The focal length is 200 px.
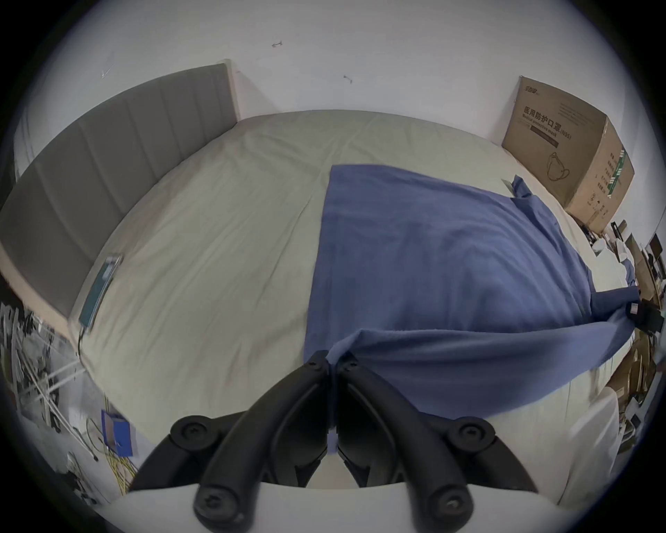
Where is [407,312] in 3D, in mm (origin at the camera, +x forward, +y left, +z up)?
(185, -74, -46)

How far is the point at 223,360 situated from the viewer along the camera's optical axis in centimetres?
15.8

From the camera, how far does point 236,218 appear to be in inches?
10.82

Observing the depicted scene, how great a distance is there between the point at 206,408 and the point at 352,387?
0.160 meters

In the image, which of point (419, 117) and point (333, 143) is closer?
point (333, 143)

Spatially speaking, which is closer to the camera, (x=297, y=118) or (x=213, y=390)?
(x=213, y=390)

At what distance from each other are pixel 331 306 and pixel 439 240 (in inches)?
6.84

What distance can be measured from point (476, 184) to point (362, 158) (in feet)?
0.891

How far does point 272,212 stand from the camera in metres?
0.279

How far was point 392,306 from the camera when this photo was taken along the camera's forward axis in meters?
0.190

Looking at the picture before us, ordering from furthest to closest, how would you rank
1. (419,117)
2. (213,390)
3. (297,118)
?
(419,117) → (297,118) → (213,390)

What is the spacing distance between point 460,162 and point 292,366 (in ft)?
1.958

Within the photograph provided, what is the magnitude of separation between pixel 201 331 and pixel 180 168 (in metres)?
0.588

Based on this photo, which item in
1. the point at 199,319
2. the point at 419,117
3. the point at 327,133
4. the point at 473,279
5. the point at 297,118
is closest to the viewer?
the point at 199,319

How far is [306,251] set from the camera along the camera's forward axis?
23.4cm

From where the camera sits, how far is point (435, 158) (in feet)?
1.353

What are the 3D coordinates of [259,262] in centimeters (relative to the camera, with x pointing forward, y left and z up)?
(22.4, 8.8, 0.5)

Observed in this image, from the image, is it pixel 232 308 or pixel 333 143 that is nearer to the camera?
pixel 232 308

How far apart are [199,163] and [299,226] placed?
0.474 meters

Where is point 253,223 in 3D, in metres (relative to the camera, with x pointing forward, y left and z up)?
(0.265, 0.116, 0.063)

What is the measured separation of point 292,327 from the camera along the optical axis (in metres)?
0.179

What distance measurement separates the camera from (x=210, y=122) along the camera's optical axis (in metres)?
0.585

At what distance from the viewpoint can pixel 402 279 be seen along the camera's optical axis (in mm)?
209
